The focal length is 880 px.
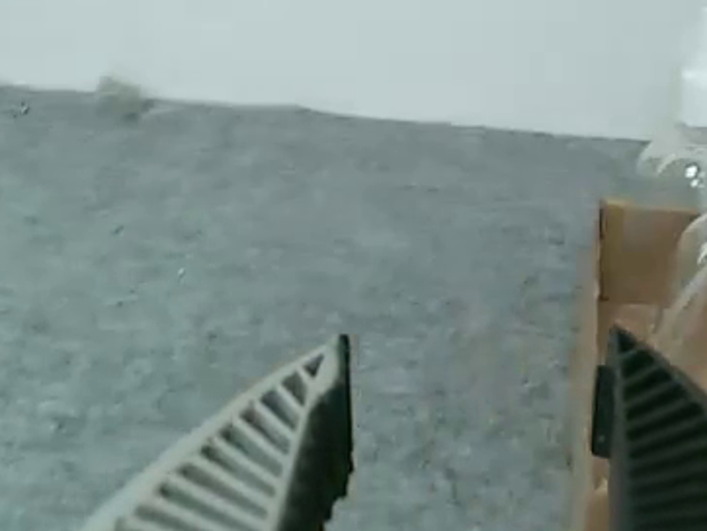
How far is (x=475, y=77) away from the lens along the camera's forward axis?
49.4 centimetres

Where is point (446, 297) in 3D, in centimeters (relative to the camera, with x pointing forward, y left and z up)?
(39.0, -4.1, -1.4)

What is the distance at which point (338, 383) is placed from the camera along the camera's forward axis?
121mm

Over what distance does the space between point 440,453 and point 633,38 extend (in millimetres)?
272

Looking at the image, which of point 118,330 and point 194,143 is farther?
point 194,143

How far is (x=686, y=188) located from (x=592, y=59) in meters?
0.20

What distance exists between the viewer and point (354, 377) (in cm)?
35.1

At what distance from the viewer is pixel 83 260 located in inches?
16.13

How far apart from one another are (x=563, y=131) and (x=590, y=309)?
0.707 feet

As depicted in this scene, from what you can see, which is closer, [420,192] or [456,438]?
[456,438]

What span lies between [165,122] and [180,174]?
5.8 cm

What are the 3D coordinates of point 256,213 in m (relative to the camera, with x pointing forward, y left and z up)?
(0.439, 0.047, 0.026)

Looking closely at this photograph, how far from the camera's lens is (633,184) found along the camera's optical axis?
46.6 cm

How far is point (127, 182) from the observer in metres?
0.46

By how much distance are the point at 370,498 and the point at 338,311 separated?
0.321ft

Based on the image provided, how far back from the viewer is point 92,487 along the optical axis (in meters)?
0.31

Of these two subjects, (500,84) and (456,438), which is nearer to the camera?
(456,438)

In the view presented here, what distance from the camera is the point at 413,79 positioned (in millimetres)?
501

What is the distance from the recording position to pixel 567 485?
0.31 m

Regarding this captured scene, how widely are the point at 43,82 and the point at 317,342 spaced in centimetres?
27.5

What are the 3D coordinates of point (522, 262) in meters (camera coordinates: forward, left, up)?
(0.411, -0.079, 0.001)
